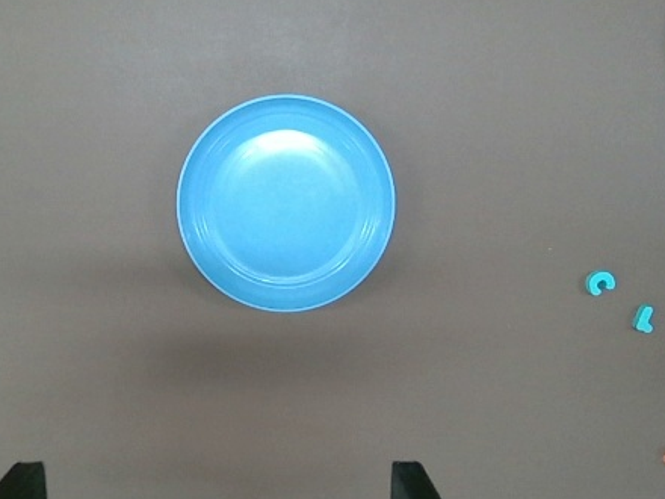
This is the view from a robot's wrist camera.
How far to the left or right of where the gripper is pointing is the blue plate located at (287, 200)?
3.8 cm to the right
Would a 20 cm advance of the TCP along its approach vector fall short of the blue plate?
yes
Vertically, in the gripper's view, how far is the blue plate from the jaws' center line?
7.7 cm up
